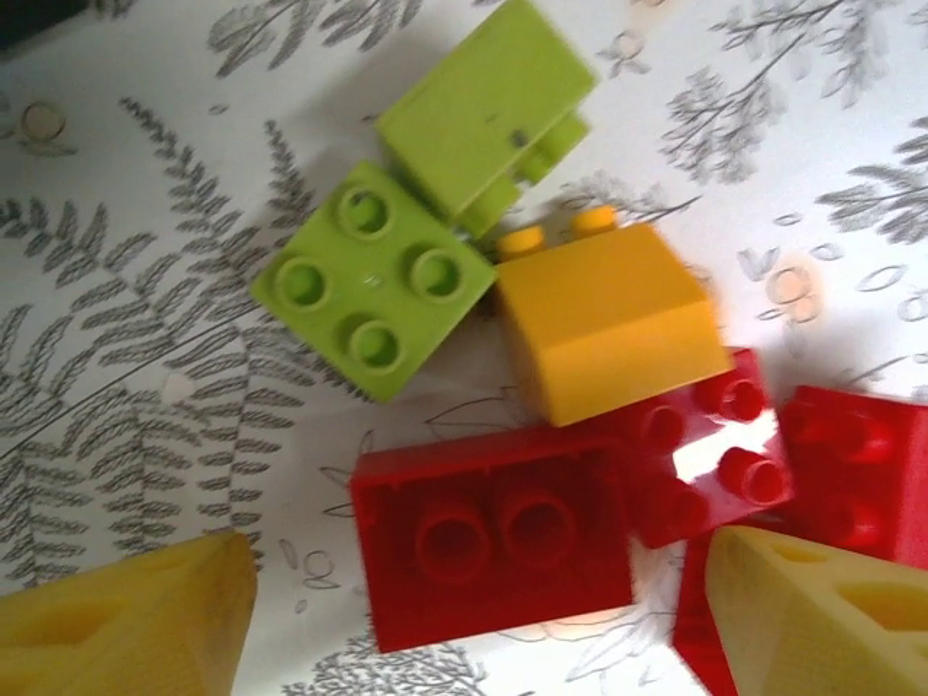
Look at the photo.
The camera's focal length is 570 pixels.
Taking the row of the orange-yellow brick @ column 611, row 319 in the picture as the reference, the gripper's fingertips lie below it.
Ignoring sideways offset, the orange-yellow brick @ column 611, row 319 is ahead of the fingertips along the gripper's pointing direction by 1.6 cm.
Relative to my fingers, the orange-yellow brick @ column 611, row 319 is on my right.
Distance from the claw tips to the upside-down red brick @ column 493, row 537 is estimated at 1.1 cm.
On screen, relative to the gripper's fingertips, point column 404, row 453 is higher.
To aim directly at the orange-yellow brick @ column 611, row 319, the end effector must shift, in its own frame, up.
